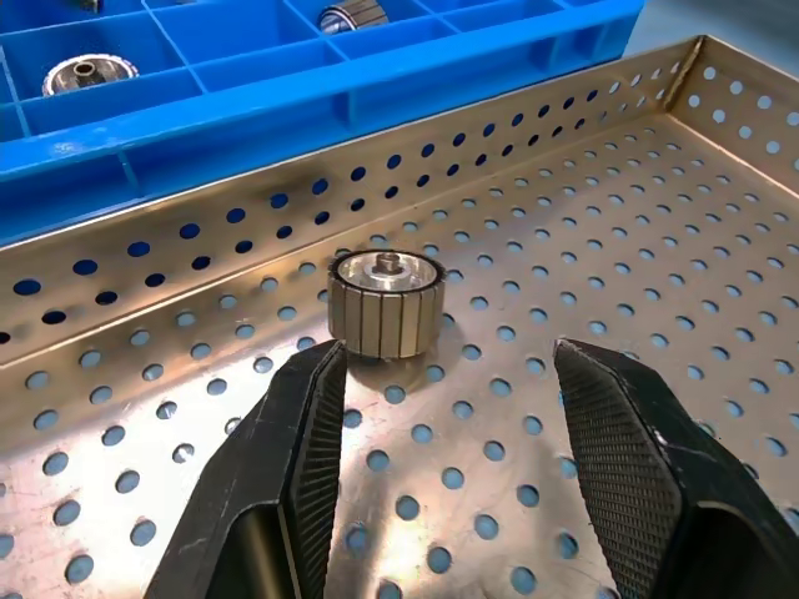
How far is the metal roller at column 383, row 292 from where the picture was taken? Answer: 132 mm
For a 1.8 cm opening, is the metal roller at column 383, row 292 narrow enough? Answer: no
